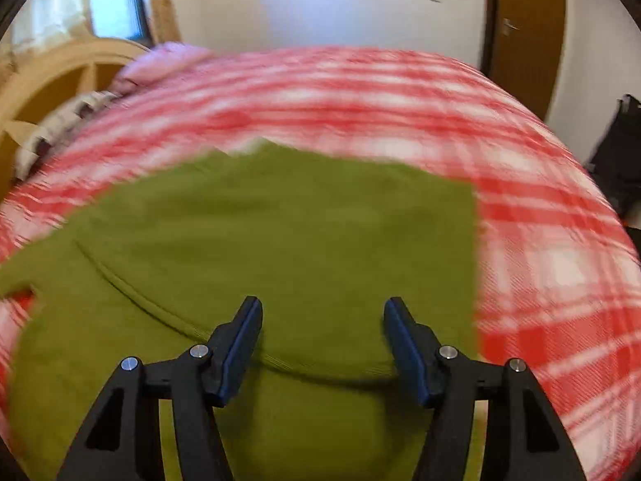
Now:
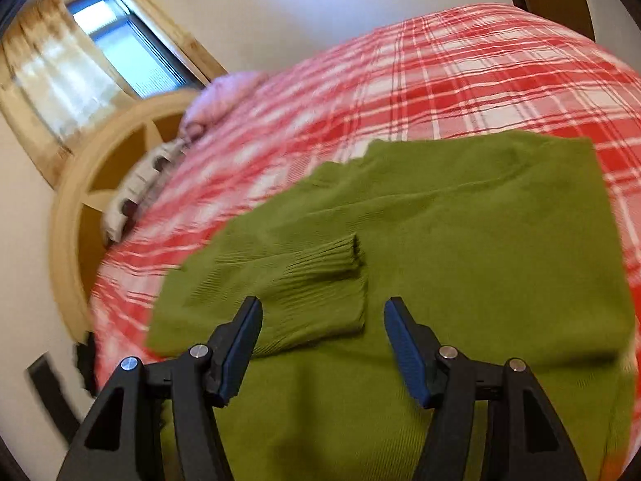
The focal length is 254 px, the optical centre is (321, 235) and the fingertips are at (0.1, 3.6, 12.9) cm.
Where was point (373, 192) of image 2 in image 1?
[243, 188]
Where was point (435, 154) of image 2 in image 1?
[314, 166]
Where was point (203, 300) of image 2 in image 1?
[69, 257]
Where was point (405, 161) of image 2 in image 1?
[284, 166]
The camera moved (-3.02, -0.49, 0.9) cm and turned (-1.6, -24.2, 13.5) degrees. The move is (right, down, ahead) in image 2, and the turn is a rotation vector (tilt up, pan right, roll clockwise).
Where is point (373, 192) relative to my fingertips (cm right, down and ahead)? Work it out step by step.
Match in image 1: (243, 188)
Lens distortion: too large to triangulate
Depth by eye: about 22.3 cm
Right of the camera = (x - centre x) * depth / focal length = (373 - 321) * 22.3 / 254 = 4.6 cm
Down from the camera = (y - centre y) * depth / focal length = (192 - 235) * 22.3 / 254 = -3.8 cm
Offset = (right, down, depth) - fingertips = (4.6, -3.8, 22.3) - (0.1, 3.6, 12.9) = (4.5, -7.4, 9.4) cm
Between the fingers? no
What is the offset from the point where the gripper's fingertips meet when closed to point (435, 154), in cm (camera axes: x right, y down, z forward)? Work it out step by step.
Match in image 1: (314, 166)
Lens distortion: too large to triangulate
Depth by eye: about 20.8 cm
Right of the camera: about 10.4 cm
Down from the camera: about -7.4 cm
Offset = (right, down, depth) - fingertips = (10.4, -7.4, 20.8) - (0.1, 3.6, 12.9) = (10.3, -11.0, 7.9) cm
Between the fingers? no
